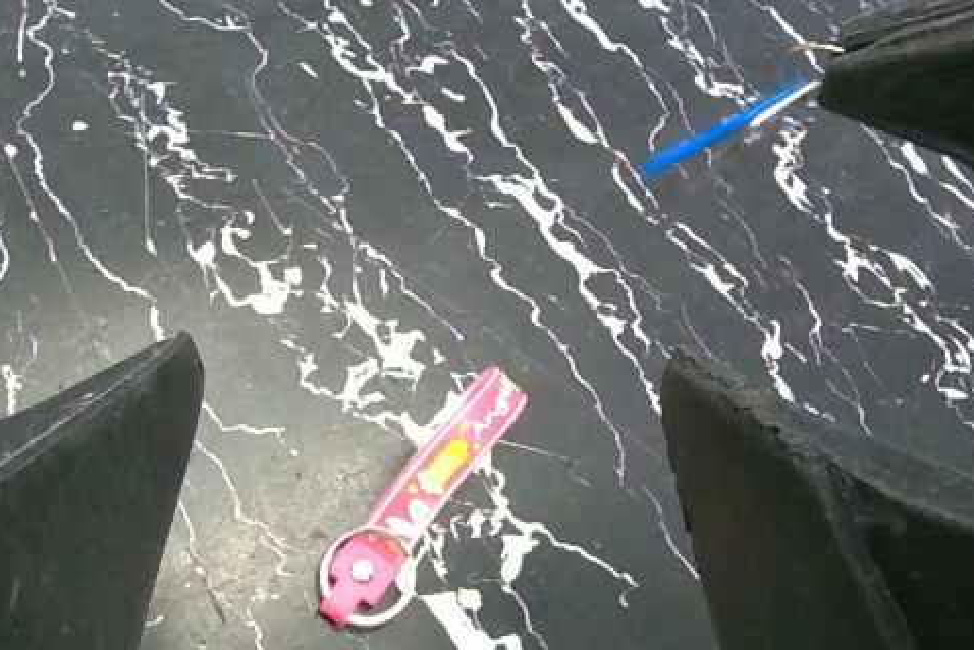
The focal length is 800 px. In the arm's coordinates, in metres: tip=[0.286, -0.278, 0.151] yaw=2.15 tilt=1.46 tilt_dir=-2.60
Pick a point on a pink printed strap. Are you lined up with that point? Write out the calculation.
Pink printed strap: pixel (361, 565)
Going straight down, the gripper lands at: (299, 545)
Gap right in the image ≈ 0.020 m
Gap up in the image ≈ -0.006 m
Image right, in the arm's axes = (cos(yaw), sin(yaw)) = (cos(2.15), sin(2.15)) = (-0.547, 0.837)
Image up, in the arm's axes = (-sin(yaw), cos(yaw)) = (-0.837, -0.547)
Move = gap right × image right + gap up × image up = 0.020 × (-0.547, 0.837) + (-0.006) × (-0.837, -0.547) = (-0.006, 0.020) m
Goal = tip + move = (0.286, -0.278) + (-0.006, 0.020) = (0.280, -0.258) m
Distance to move = √((-0.006)² + 0.020²) = 0.021 m
Lined up (within 0.02 m)? 0.021 ≥ 0.02, so no
